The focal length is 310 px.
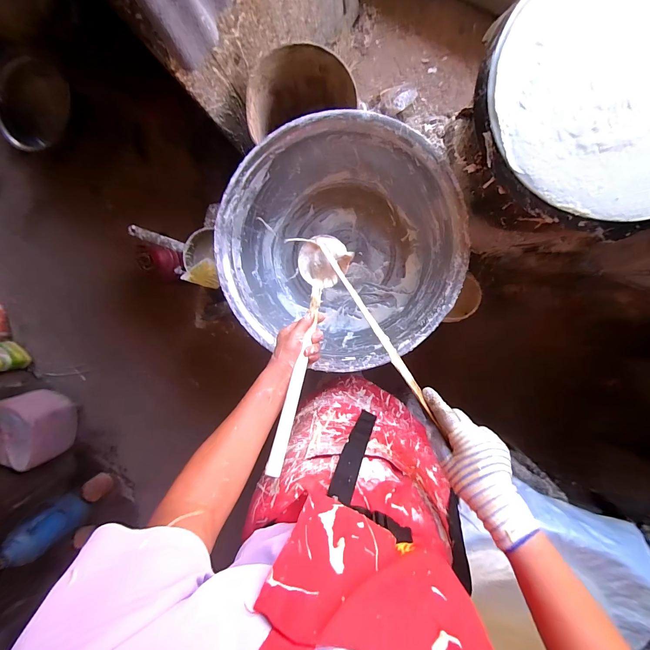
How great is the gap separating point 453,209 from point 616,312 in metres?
0.911

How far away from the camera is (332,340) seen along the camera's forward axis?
0.764 m

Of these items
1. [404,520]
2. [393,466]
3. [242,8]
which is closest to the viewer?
[404,520]

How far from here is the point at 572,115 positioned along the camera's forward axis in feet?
1.422

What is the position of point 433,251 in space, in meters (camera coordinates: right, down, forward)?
(0.248, -0.169, 0.710)

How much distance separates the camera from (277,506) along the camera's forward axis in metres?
0.411

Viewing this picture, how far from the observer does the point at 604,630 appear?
11.41 inches

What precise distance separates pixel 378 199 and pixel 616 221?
18.48 inches

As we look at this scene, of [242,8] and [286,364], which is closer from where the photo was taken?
[286,364]

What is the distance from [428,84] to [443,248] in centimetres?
94.0

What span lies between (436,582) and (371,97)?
57.60 inches

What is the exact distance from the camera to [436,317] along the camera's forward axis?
0.620 m

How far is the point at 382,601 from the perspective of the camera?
220mm

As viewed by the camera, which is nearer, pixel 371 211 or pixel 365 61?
pixel 371 211

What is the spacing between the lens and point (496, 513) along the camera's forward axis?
1.141 ft

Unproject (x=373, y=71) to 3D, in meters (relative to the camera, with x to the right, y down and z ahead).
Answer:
(0.195, -1.010, 1.230)

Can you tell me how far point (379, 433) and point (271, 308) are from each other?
15.65 inches

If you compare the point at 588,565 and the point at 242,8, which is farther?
the point at 242,8

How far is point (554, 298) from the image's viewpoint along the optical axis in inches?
48.40

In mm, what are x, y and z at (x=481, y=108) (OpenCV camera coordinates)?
(233, -323, 462)

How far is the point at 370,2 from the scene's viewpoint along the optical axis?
1.255 meters

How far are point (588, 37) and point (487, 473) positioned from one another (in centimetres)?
59.5

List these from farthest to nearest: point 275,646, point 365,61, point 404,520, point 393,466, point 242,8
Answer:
point 365,61 > point 242,8 > point 393,466 > point 404,520 > point 275,646
